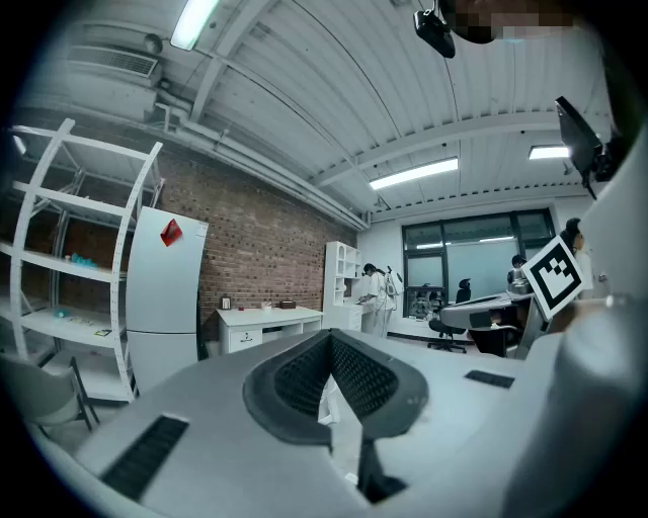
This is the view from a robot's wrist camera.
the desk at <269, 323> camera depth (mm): 1374
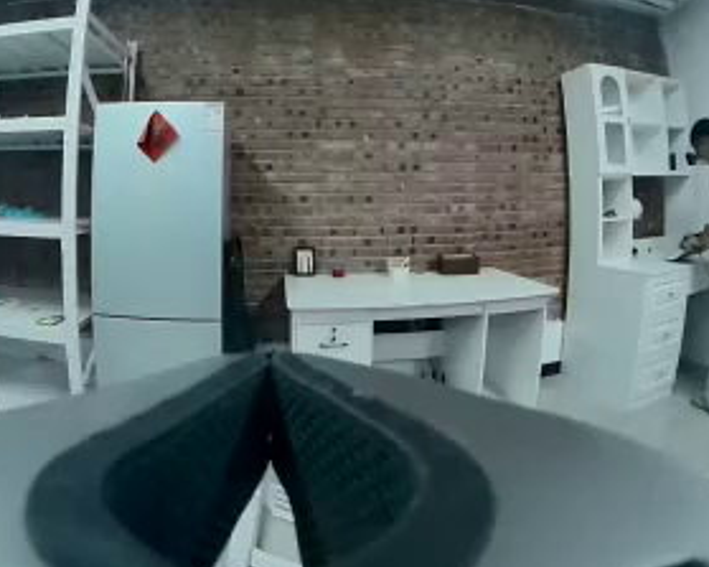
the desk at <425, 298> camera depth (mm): 1690
